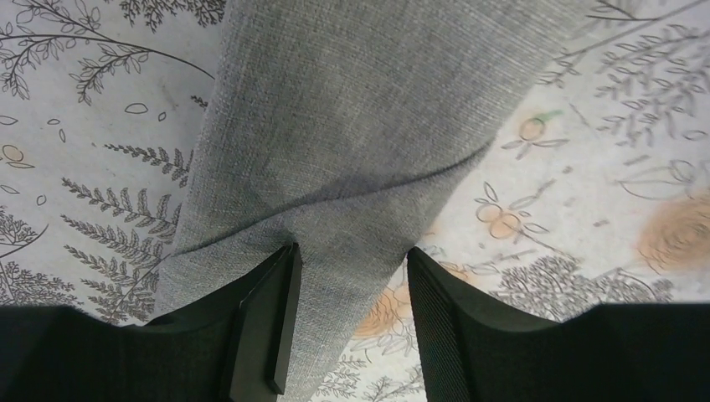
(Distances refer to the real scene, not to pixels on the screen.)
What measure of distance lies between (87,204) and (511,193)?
176 mm

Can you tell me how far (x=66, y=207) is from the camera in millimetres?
153

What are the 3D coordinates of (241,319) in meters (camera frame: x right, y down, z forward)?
(-0.024, 0.024, 0.075)

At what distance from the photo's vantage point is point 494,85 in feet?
0.388

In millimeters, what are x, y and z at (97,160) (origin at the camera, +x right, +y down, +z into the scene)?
(-103, -18, 141)

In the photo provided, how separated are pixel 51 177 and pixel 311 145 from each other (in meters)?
0.111

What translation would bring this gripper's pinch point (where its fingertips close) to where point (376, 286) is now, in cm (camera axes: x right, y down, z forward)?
(1.1, 1.8, 1.5)

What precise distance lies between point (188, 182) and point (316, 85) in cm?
6.3

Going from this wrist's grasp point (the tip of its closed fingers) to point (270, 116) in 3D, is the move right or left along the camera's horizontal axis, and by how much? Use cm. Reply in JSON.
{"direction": "left", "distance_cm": 2.7}

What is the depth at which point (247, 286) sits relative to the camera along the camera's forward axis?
97 mm

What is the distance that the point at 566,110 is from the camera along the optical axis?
12.4 cm

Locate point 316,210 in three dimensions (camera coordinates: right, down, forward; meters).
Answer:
(-0.016, 0.002, 0.141)

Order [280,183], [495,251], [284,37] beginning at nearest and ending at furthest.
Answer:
[284,37] → [280,183] → [495,251]

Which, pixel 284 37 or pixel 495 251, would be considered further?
pixel 495 251

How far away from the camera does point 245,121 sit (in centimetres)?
12.3

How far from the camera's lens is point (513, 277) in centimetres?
16.4

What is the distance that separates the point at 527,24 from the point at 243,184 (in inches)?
4.31

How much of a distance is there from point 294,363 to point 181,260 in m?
0.076

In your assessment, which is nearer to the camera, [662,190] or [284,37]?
[284,37]

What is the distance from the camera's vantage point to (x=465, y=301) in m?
0.086

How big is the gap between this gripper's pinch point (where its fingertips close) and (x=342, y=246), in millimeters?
4

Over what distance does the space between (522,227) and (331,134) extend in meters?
0.088

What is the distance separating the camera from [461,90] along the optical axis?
0.390ft

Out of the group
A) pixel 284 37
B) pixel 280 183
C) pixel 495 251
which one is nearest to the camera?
pixel 284 37

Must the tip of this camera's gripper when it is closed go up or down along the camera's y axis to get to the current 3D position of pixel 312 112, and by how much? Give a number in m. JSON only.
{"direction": "up", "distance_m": 0.050}

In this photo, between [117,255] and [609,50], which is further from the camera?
[117,255]

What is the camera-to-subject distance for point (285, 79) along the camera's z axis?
0.116 meters
